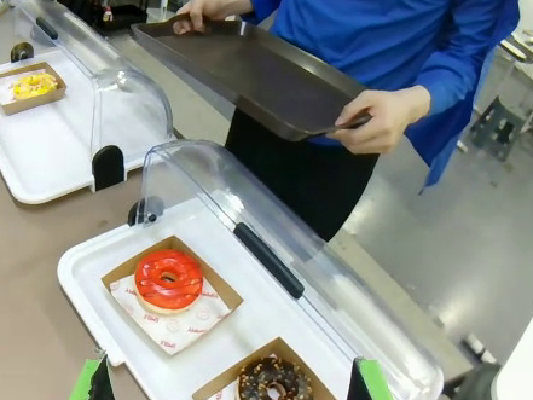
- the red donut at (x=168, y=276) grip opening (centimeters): 9
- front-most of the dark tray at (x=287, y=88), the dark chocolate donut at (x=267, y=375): dark chocolate donut
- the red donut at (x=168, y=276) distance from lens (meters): 0.57
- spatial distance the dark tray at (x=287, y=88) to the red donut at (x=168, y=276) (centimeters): 33
